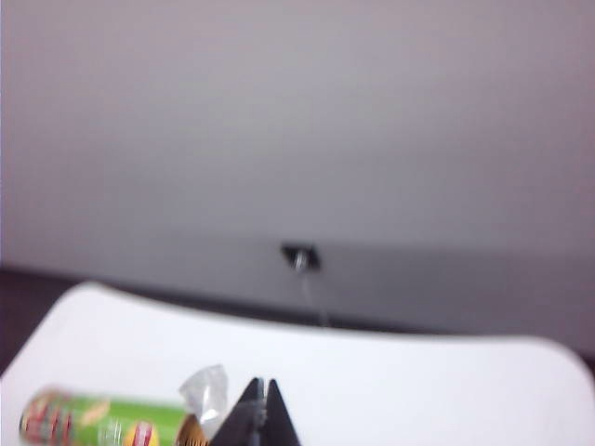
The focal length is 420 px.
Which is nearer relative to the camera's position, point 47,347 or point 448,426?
point 448,426

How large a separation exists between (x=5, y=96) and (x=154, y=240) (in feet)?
1.607

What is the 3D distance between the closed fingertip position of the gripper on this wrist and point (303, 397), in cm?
40.4

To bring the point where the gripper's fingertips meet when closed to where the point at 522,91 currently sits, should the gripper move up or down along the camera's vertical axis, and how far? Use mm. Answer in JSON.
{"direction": "up", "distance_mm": 215}

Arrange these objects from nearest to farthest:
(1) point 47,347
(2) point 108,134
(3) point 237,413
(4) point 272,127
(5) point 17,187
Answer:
1. (3) point 237,413
2. (1) point 47,347
3. (4) point 272,127
4. (2) point 108,134
5. (5) point 17,187

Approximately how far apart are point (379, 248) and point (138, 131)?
562 millimetres

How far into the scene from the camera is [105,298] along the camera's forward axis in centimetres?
66.0

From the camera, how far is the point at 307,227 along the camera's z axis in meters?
0.937

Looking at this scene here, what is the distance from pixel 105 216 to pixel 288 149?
2.217 feet

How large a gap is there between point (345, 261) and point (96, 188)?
26.02 inches

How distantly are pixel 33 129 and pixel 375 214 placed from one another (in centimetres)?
80.3

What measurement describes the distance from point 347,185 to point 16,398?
0.613 m

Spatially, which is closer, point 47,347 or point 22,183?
point 47,347

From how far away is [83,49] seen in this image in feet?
2.495

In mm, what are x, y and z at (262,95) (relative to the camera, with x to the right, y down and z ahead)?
(-68, -215, 718)

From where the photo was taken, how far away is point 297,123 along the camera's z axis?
73.8cm

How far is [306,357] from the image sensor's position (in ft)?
1.641

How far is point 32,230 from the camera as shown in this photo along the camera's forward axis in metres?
1.439

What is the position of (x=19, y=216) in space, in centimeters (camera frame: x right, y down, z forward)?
(-91.5, -1.8, 137.0)

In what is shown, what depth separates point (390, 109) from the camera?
662mm

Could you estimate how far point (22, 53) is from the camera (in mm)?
810

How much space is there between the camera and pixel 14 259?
5.659ft

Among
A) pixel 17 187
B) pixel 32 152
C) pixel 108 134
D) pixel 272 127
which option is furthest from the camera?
pixel 17 187

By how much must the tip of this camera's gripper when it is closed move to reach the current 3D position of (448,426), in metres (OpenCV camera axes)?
(0.149, 0.159, 0.313)

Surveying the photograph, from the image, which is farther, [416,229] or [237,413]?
[416,229]

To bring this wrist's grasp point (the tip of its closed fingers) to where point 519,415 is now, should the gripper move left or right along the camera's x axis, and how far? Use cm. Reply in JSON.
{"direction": "right", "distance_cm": 21.1}

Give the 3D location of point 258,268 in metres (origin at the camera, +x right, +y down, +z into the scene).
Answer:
(-0.119, 0.128, 1.140)
